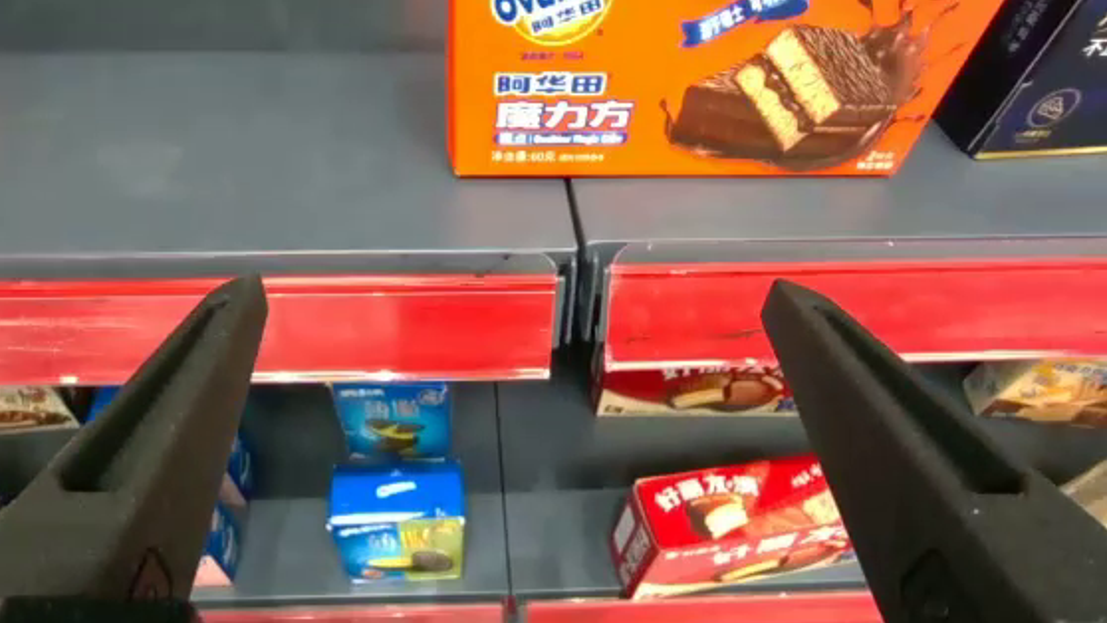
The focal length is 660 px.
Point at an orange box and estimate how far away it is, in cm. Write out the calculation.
Position in the image: (649, 68)
Endpoints: (449, 68), (957, 68)
Apparent size = 957 − 449 = 508 px
Actual size ≈ 17.2 cm
Depth = focal length × actual size ÷ apparent size = 660 × 17.2 ÷ 508 = 22.3 cm
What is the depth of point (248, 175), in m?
0.257
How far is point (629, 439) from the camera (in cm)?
62.8
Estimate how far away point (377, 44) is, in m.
0.319
